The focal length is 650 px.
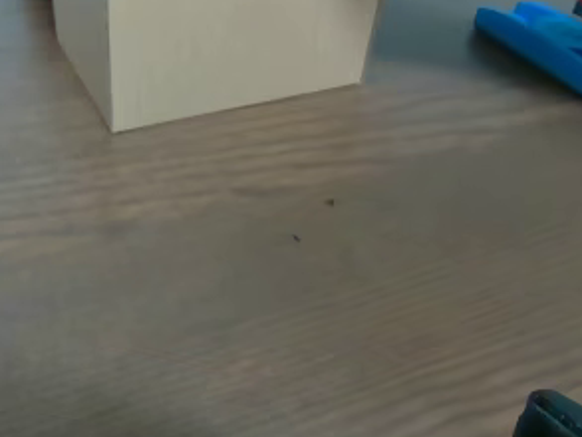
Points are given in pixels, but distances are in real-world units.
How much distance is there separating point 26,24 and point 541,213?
0.395 m

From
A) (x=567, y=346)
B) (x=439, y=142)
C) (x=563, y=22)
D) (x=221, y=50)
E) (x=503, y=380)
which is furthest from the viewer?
(x=563, y=22)

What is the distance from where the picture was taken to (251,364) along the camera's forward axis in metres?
0.284

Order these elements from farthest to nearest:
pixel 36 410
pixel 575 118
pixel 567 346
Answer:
pixel 575 118, pixel 567 346, pixel 36 410

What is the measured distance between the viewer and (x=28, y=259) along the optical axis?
308mm

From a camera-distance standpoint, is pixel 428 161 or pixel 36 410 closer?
pixel 36 410

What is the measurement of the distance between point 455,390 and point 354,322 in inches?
2.05

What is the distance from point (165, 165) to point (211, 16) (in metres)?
0.092

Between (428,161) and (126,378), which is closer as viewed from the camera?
(126,378)

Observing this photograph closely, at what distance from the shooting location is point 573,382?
304mm

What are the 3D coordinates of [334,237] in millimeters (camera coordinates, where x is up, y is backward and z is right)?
(-10, -353, 22)

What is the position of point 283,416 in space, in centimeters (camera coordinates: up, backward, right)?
(-8.1, -26.8, -0.4)

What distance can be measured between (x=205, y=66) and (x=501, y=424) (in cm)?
25.4

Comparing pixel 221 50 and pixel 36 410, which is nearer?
pixel 36 410

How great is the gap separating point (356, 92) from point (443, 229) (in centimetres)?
14.3

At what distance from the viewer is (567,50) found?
0.504 m

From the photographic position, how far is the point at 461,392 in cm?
29.1

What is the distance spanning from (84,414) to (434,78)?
363 millimetres

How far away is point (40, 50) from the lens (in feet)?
1.511

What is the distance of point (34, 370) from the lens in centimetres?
26.4

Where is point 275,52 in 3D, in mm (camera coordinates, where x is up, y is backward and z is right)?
(107, -417, -11)

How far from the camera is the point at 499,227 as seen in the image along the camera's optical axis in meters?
0.379

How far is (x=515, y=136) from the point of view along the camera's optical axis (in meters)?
0.454
